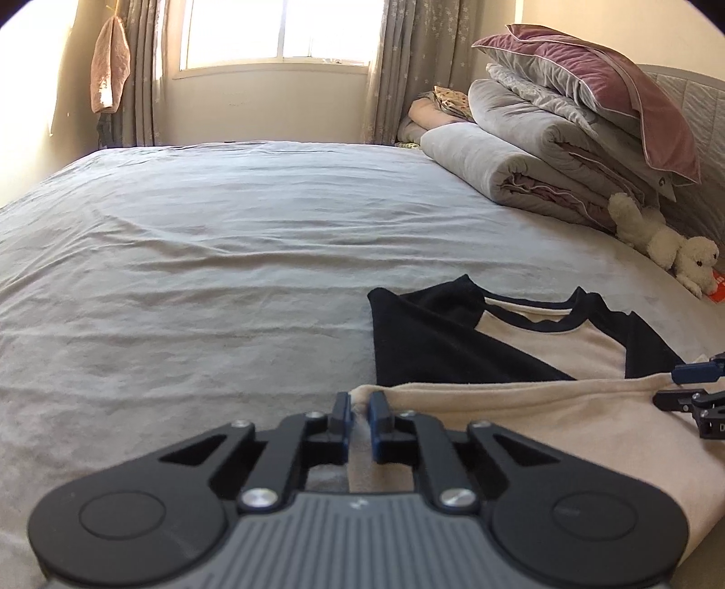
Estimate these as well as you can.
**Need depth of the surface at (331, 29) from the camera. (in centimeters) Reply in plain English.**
172 centimeters from the camera.

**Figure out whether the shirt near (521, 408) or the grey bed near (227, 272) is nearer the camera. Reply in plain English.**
The nearer one is the shirt.

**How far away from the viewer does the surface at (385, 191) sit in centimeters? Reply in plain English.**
I'd estimate 60 centimeters.

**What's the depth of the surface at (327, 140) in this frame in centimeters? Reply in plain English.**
Maybe 210 centimeters.

